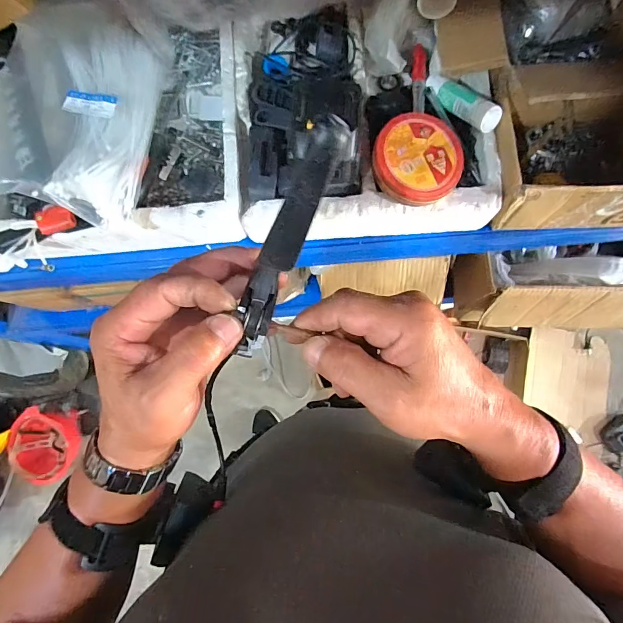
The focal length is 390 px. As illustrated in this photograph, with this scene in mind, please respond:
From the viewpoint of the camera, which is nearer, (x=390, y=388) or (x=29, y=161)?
(x=390, y=388)

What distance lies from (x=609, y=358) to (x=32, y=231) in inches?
61.38

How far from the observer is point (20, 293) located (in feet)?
2.49

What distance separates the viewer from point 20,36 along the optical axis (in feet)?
1.64

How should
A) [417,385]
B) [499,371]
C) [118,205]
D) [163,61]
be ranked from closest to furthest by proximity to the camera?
[417,385], [118,205], [163,61], [499,371]

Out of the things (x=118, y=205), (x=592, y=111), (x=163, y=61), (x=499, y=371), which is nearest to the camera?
(x=118, y=205)

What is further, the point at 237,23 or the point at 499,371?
the point at 499,371

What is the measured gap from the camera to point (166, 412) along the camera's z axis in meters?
0.21

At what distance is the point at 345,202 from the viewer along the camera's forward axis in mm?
466

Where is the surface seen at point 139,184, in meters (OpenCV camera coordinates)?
(-0.202, -0.148, 0.476)

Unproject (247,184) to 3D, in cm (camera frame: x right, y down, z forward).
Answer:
(-7.5, -15.0, 47.8)

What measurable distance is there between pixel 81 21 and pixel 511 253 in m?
0.72

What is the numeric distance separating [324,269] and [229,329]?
1.438 feet

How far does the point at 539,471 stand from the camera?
0.23 meters

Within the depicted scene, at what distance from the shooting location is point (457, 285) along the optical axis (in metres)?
0.78

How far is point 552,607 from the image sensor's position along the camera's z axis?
0.18m

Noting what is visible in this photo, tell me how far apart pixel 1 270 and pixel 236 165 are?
1.129 ft

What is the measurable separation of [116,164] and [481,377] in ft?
1.49

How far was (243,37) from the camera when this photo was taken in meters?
0.52

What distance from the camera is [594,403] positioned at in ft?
4.11

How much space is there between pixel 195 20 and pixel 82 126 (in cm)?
19.1

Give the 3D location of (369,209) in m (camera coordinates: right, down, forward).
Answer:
(0.069, -0.119, 0.466)

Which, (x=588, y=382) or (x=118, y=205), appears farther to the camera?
(x=588, y=382)
